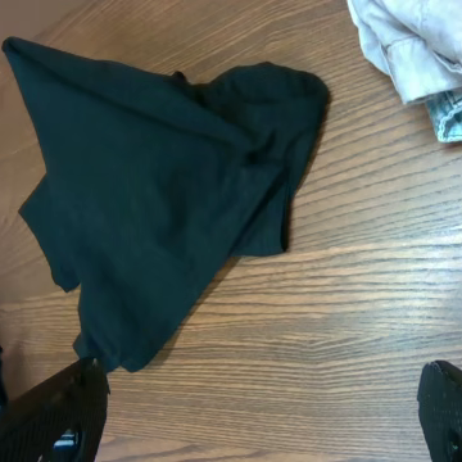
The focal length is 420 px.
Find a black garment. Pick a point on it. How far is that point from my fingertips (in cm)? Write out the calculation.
Where the fingertips would meet: pixel (261, 381), depth ≈ 9.5 cm
Black garment: pixel (176, 155), depth ≈ 39.4 cm
Ahead = object depth − fingertip depth = 39.4 − 9.5 = 29.9 cm
Right of the fingertips ≈ -8.1 cm
Down from the fingertips ≈ -10.4 cm
Distance = √(ahead² + right² + down²) = √(29.9² + (-8.1)² + (-10.4)²) = 32.7 cm
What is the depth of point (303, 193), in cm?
36.3
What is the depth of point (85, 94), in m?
0.40
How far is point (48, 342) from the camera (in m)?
0.52
